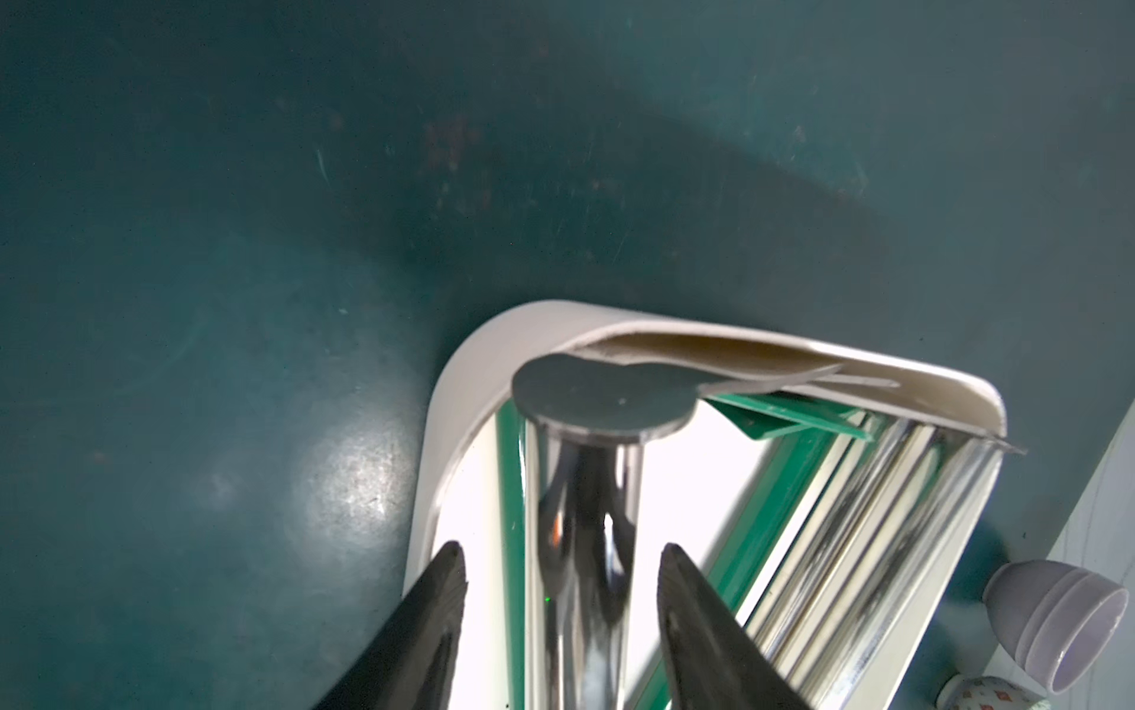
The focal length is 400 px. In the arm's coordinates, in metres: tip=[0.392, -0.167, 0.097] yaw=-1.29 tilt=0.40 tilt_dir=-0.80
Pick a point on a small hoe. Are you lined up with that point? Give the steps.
Small hoe: at (584, 480)
Spot straight below the gripper: (562, 569)
Gap right in the picture ≈ 0.002 m
Gap up in the picture ≈ 0.028 m
Picture right, in the arm's axes = (cos(yaw), sin(yaw)) = (cos(-1.29), sin(-1.29)) = (0.277, -0.961)
Picture up, in the arm's axes = (-sin(yaw), cos(yaw)) = (0.961, 0.277)
Move = gap right × picture right + gap up × picture up = 0.002 × (0.277, -0.961) + 0.028 × (0.961, 0.277) = (0.027, 0.006) m
Goal = tip + move = (0.392, -0.167) + (0.027, 0.006) = (0.419, -0.161) m
Length of the move = √(0.027² + 0.006²) = 0.028 m
Lined up (within 0.02 m)? 0.028 ≥ 0.02, so no
